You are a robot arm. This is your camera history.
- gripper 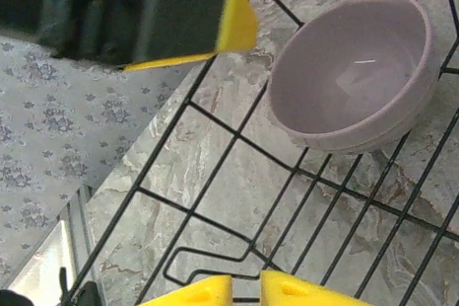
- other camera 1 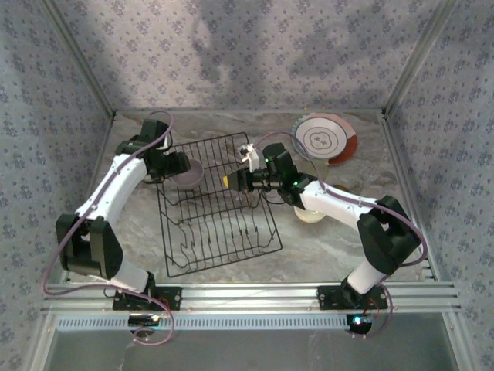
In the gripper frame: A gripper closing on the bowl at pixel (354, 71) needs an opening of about 0.114 m.
